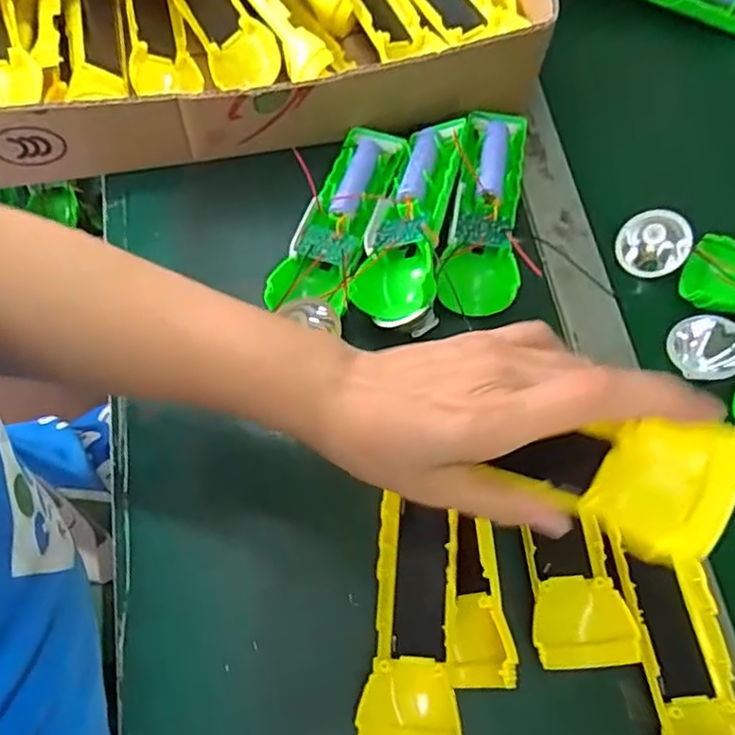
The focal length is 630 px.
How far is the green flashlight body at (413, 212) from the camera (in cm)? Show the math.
Endpoints: (426, 127), (389, 330)
Real span ≈ 13.4 cm
Span in pixels = √((426 - 389)² + (330 - 127)²) = 206 px
Depth = focal length · real span / span in pixels = 630 · 13.4 / 206 = 41.0 cm
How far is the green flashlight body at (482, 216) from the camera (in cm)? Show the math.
Endpoints: (484, 113), (477, 320)
Real span ≈ 14.1 cm
Span in pixels = √((484 - 477)² + (320 - 113)²) = 207 px
Depth = focal length · real span / span in pixels = 630 · 14.1 / 207 = 42.9 cm
